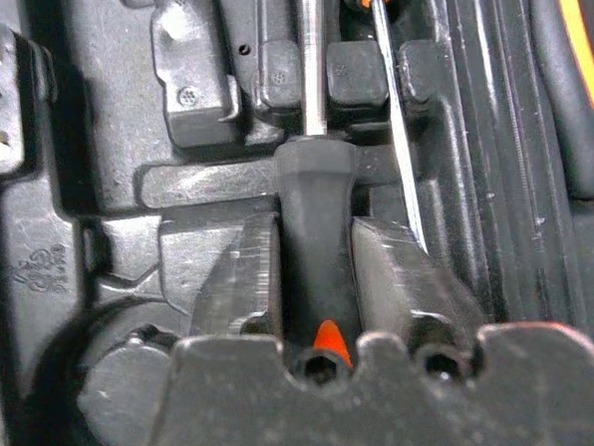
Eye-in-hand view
- How far is the point at (121, 361) from me, looking through this camera in inches?
- roughly 3.9 inches
- Which sits further from the lens, the point at (196, 235) or the point at (524, 340)?
- the point at (196, 235)
- 8.3 inches — is the point at (82, 16) closer than that to the camera? True or false?
- true
- The point at (11, 179) — depth in inches?
- roughly 4.0 inches
- Where along the depth axis is the point at (50, 164), counting from the camera in inches?
- roughly 4.1 inches
- Estimate depth: the point at (416, 91). (Unit: inches)
- roughly 4.2 inches
- how far away is the point at (196, 235) from the point at (416, 91)
(Unit: inches)
- roughly 2.7 inches
